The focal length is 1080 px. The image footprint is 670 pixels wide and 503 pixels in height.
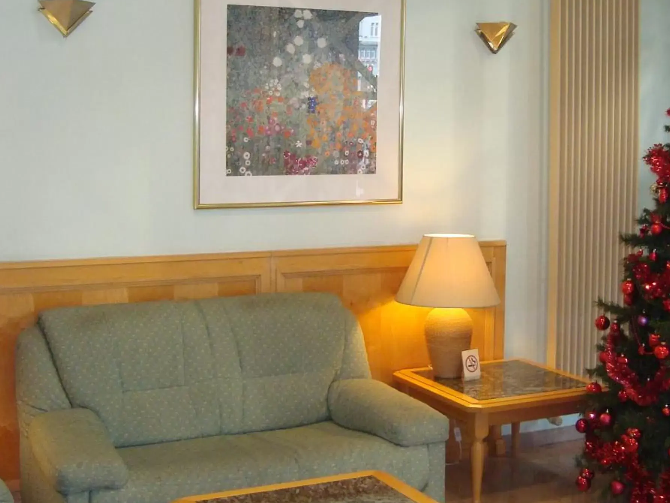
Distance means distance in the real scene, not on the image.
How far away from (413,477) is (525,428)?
1432 mm

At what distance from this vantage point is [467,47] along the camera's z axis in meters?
4.86

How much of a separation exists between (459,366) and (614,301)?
1.03 meters

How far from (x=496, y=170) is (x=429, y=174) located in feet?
1.16

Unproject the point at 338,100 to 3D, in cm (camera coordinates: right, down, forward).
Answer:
(2, -65, 459)

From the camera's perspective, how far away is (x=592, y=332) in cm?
519

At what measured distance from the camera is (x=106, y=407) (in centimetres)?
390

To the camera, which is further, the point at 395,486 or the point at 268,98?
the point at 268,98

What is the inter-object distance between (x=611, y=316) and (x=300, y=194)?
1.48 meters

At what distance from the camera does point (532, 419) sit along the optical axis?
14.2ft

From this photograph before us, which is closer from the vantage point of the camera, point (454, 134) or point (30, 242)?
point (30, 242)

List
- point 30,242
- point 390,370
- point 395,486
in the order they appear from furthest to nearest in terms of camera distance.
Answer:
point 390,370 > point 30,242 > point 395,486

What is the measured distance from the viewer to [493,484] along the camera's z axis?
4619 mm

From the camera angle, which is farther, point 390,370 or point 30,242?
point 390,370

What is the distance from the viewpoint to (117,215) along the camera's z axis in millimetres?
4253

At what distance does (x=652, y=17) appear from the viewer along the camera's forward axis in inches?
207

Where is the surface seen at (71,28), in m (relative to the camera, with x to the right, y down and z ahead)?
(-0.99, -0.84, 4.07)

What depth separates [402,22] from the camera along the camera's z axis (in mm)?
4684

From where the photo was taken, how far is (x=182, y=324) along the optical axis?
13.5 feet

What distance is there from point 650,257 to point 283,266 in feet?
4.98

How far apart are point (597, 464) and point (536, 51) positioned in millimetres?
1989

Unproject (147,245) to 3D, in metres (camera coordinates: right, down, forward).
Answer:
(-0.75, -0.02, 4.32)

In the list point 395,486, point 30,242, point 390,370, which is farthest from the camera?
point 390,370
